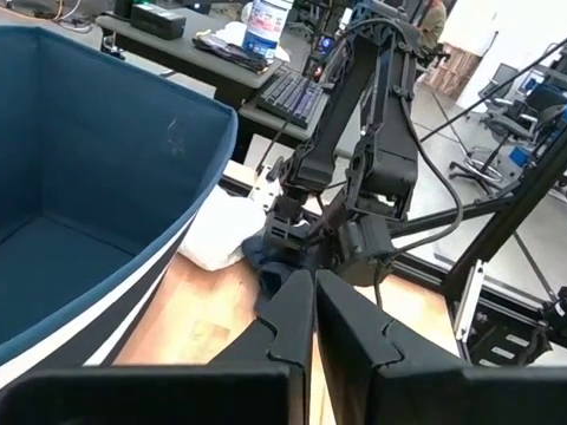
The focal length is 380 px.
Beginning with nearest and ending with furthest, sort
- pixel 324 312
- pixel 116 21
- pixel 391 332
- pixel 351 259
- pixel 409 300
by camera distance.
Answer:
pixel 391 332 < pixel 324 312 < pixel 351 259 < pixel 409 300 < pixel 116 21

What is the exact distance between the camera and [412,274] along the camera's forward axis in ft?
2.541

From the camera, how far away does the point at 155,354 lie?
448 millimetres

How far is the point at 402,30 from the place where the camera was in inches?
19.00

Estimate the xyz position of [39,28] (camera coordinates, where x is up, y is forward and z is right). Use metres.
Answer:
(0.213, 0.434, -0.282)

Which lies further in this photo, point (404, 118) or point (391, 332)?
point (404, 118)

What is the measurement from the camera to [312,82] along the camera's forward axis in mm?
1363

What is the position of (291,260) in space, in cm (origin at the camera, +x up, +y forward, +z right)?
(-7.3, 58.8, 1.1)

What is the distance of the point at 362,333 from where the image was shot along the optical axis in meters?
0.069

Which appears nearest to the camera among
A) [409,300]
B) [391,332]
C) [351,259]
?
[391,332]

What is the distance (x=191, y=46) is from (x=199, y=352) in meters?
0.877

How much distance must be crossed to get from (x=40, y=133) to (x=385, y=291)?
0.613 metres

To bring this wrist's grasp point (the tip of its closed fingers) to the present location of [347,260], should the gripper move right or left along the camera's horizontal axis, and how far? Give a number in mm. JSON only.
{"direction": "right", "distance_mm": 66}

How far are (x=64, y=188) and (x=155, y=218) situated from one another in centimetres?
13.6

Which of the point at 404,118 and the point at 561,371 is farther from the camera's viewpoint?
the point at 404,118

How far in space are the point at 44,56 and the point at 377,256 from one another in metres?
0.454

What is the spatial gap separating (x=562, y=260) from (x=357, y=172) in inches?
159.33

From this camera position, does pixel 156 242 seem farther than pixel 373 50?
No

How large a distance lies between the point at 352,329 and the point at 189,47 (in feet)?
3.652

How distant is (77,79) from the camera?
453 mm

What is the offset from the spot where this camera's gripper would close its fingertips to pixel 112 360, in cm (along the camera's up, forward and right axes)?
(-13.2, 27.5, -18.3)

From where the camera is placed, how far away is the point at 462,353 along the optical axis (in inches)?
25.93

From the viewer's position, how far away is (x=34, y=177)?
0.512 m

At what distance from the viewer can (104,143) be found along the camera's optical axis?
48.4cm

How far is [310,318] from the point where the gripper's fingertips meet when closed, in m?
0.034

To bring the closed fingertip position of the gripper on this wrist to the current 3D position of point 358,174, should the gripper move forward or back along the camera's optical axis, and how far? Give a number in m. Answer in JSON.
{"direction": "forward", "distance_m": 0.337}

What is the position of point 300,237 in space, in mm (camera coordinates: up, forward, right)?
(-38, 572, 25)
